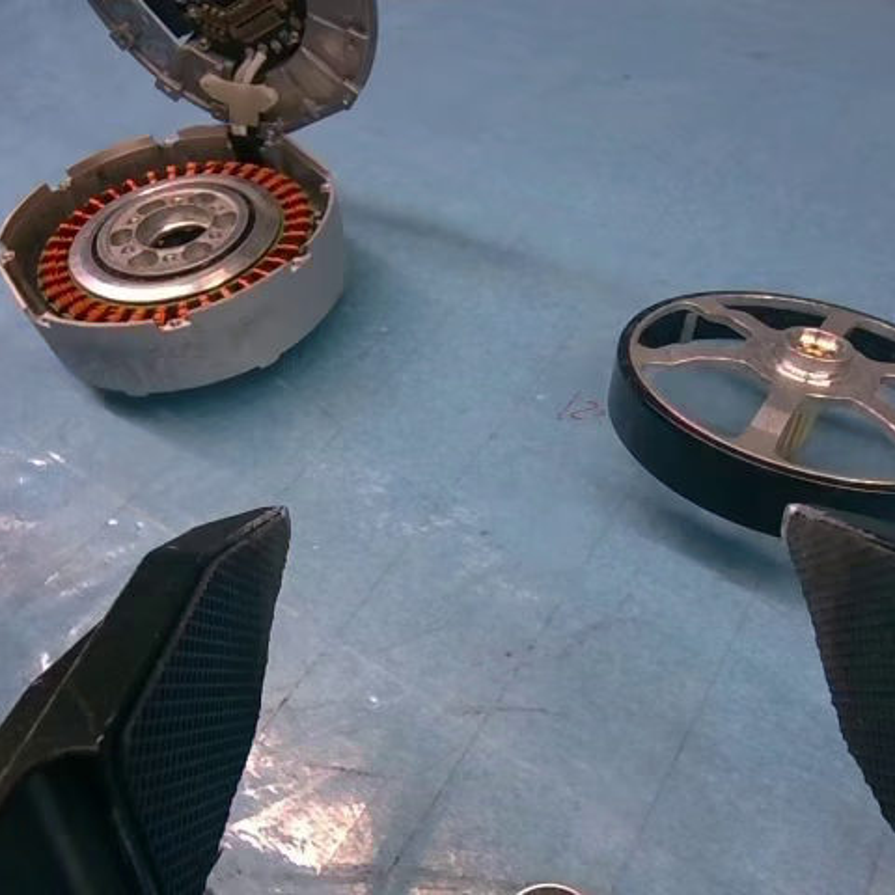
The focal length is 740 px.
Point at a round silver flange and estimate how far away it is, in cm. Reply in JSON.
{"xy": [170, 241], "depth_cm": 22.6}
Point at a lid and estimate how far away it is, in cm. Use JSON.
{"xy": [273, 66], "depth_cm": 21.6}
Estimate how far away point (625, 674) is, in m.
0.159
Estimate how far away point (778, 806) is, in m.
0.141
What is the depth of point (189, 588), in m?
0.074
